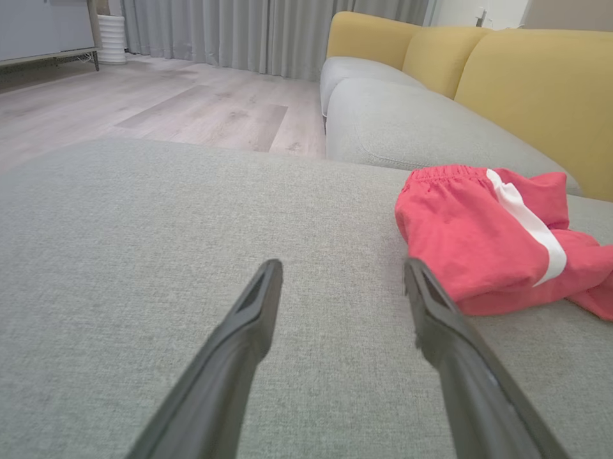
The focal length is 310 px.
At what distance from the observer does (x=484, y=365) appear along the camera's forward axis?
2.45 inches

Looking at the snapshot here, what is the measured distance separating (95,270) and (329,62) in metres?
2.42

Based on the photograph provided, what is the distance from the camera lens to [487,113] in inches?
46.45

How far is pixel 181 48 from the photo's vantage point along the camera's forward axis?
133.70 inches

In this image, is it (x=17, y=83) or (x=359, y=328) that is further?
(x=17, y=83)

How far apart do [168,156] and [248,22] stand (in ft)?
11.43

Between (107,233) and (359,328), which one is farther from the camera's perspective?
(107,233)

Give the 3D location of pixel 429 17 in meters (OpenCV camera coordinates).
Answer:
(1.179, -2.050, 2.924)

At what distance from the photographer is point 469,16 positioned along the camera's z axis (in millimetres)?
2087

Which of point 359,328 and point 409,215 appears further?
point 409,215

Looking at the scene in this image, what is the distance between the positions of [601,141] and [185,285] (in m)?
0.92

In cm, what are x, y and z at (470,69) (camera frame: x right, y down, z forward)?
(75.9, -74.7, 138.9)

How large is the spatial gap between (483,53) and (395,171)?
125.1 cm

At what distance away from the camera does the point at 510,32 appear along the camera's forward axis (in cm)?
117.5

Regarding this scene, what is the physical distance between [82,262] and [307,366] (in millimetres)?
171

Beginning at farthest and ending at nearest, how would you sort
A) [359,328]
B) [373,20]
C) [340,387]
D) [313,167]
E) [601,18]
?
[373,20], [601,18], [313,167], [359,328], [340,387]

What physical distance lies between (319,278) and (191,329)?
8.9cm

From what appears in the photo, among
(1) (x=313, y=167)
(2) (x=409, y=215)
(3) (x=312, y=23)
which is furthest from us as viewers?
(3) (x=312, y=23)

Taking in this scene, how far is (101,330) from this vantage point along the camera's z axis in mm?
184

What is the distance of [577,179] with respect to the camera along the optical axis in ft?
2.32

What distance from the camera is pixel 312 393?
0.16 metres

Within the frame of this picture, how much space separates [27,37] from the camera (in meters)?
1.85

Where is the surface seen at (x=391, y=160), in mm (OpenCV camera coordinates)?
(172, -140, 620)
